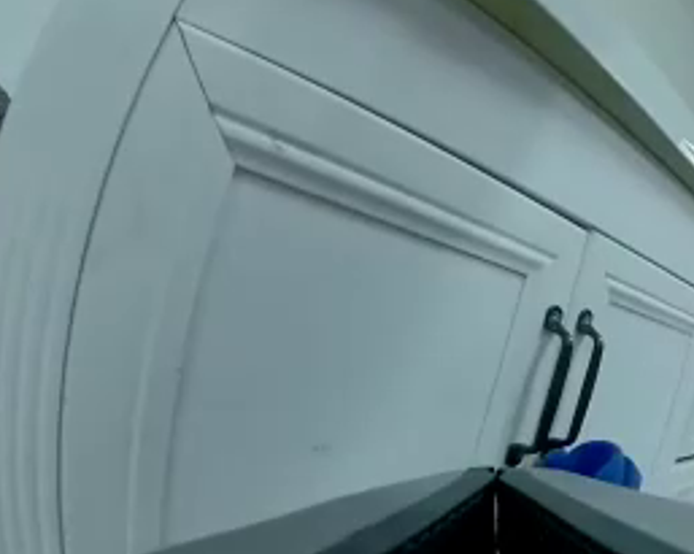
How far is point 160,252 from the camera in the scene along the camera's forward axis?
0.609 ft

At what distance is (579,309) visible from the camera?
277 mm

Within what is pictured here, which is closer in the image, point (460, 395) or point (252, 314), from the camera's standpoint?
point (252, 314)

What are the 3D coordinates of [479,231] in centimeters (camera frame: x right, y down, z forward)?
(7.8, -2.8, 23.7)

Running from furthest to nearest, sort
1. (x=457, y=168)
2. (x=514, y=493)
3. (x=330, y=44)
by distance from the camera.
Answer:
(x=457, y=168)
(x=330, y=44)
(x=514, y=493)

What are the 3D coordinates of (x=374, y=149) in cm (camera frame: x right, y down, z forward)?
(1.2, -6.5, 20.8)

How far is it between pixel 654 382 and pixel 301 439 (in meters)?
0.364

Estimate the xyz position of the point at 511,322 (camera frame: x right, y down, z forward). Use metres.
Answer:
(0.109, 0.032, 0.259)

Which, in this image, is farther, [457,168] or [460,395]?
[460,395]

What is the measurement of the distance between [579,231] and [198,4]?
0.274 meters

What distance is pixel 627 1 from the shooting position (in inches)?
40.63

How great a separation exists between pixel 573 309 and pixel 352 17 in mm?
248

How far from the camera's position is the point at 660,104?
24.1 centimetres

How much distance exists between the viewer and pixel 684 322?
34.1cm

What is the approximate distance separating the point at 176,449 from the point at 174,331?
5.9cm

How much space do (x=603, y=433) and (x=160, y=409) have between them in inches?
13.98

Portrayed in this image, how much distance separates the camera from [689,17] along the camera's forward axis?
1.168 metres

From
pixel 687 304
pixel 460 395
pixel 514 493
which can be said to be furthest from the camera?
pixel 687 304

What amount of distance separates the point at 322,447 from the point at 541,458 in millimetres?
170

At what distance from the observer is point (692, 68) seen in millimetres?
1203

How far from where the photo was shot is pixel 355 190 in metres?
0.210

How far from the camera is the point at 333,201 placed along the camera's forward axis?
208mm
